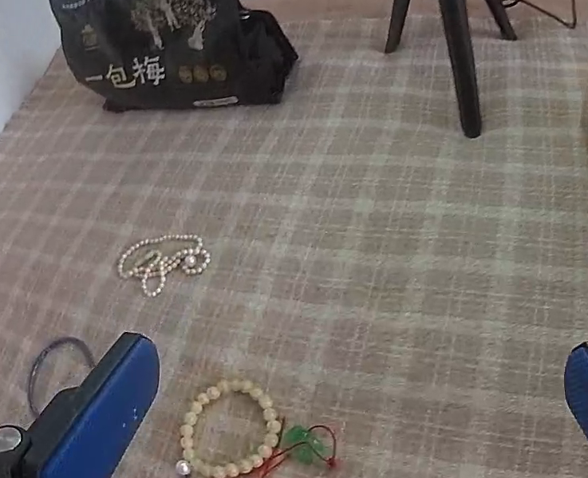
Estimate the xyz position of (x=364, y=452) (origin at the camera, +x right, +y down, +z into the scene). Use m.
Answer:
(0.033, 0.110, 0.232)

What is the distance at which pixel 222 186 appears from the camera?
0.379m

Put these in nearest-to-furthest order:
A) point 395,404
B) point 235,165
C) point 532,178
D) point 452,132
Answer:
1. point 395,404
2. point 532,178
3. point 452,132
4. point 235,165

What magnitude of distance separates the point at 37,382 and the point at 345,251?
25.1cm

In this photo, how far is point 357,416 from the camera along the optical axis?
24.5 cm

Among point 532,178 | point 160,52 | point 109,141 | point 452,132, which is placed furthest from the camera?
point 109,141

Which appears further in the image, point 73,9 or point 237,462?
point 73,9

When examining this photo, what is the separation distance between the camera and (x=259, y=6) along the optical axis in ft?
1.803

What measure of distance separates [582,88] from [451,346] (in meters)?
0.235

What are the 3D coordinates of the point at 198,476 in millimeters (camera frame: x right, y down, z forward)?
(-57, 134, 251)

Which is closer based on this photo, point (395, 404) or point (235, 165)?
point (395, 404)

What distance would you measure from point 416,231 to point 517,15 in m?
0.268

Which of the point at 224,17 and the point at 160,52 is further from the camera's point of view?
the point at 160,52

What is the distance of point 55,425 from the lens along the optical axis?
3.05 inches

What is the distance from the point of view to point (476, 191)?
301 millimetres

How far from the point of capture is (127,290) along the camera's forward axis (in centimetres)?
34.7

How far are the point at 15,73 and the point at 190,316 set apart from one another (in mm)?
518

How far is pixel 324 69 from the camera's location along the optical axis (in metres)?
0.430

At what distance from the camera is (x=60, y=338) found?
0.341 m

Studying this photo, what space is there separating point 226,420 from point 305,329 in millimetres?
71

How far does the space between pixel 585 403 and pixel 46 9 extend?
0.785 m

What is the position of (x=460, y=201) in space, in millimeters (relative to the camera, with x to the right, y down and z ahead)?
(106, -23, 301)

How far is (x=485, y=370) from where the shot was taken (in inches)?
9.23
